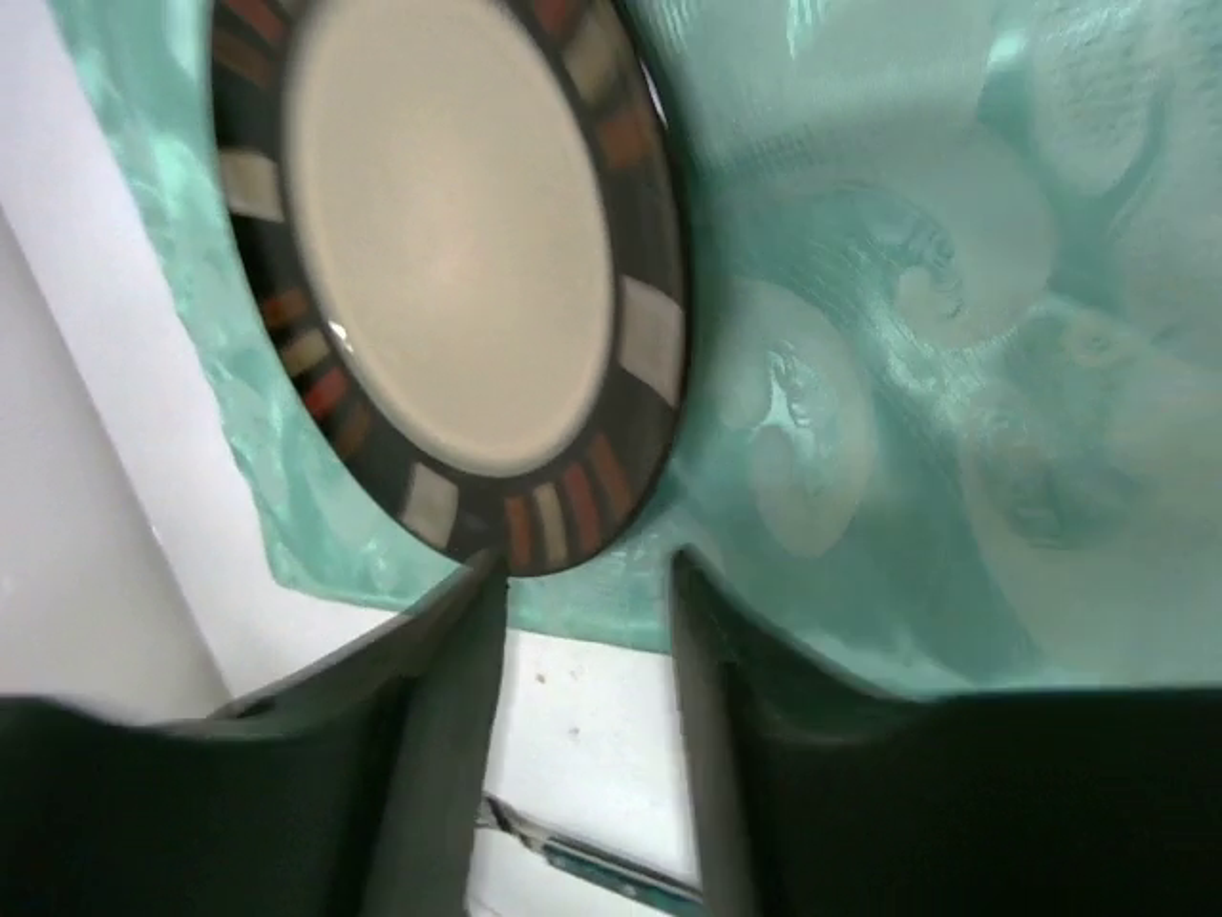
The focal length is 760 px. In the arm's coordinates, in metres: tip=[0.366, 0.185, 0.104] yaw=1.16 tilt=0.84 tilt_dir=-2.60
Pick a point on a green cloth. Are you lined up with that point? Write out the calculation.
Green cloth: pixel (948, 457)
Going straight down, the gripper lands at: (770, 456)
Offset right in the picture: about 0.045 m
Offset up in the picture: about 0.013 m
Picture right, in the arm's axes = (cos(yaw), sin(yaw)) = (cos(1.16), sin(1.16)) = (0.399, 0.917)
Picture up, in the arm's axes = (-sin(yaw), cos(yaw)) = (-0.917, 0.399)
Move = offset right * picture right + offset up * picture up = 0.045 * (0.399, 0.917) + 0.013 * (-0.917, 0.399) = (0.006, 0.046) m
New position = tip + move = (0.366, 0.185) + (0.006, 0.046) = (0.372, 0.231) m
Distance to move = sqrt(0.006^2 + 0.046^2) = 0.046 m
Lined up (within 0.02 m)? 0.046 >= 0.02, so no
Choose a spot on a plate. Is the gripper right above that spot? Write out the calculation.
Plate: pixel (447, 186)
Going straight down, the gripper lands at: (770, 456)
Offset right in the picture: about -0.116 m
Offset up in the picture: about 0.062 m
Picture right, in the arm's axes = (cos(yaw), sin(yaw)) = (cos(1.16), sin(1.16)) = (0.399, 0.917)
Picture up, in the arm's axes = (-sin(yaw), cos(yaw)) = (-0.917, 0.399)
Move = offset right * picture right + offset up * picture up = -0.116 * (0.399, 0.917) + 0.062 * (-0.917, 0.399) = (-0.103, -0.082) m
New position = tip + move = (0.366, 0.185) + (-0.103, -0.082) = (0.263, 0.103) m
Distance to move = sqrt((-0.103)^2 + (-0.082)^2) = 0.132 m
Lined up (within 0.02 m)? 0.132 >= 0.02, so no
